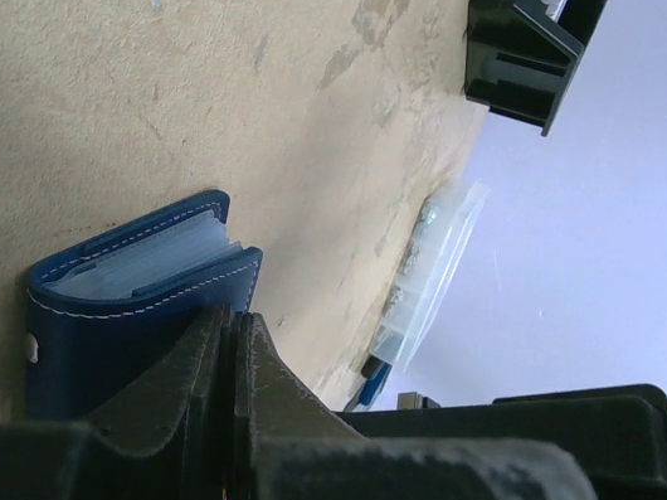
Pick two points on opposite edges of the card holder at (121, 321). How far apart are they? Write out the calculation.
Physical size ≈ 6.2 cm
Edge pixels: (29, 357), (228, 238)
Size in the image = √((228 − 29)² + (357 − 238)²) = 232 px
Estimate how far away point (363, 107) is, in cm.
26.4
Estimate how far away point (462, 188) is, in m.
0.59
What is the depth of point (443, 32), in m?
0.34
